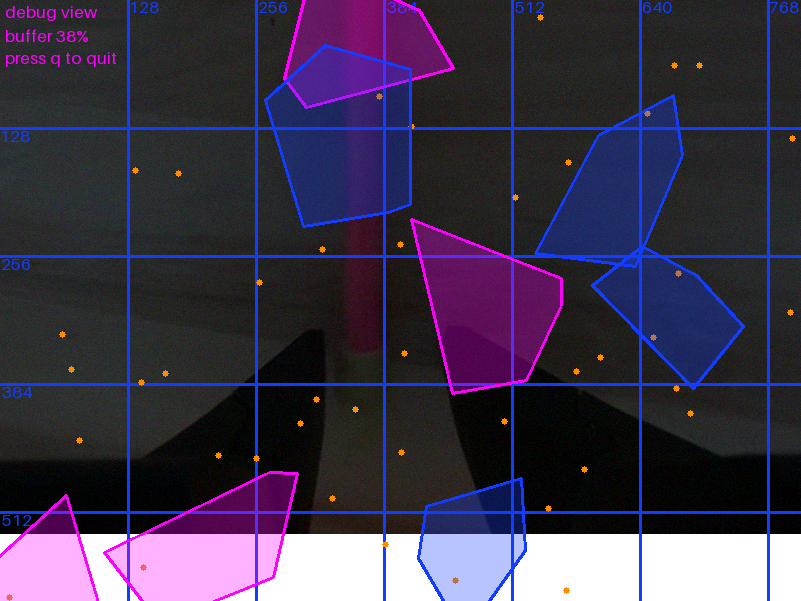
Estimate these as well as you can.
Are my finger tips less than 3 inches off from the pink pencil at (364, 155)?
yep
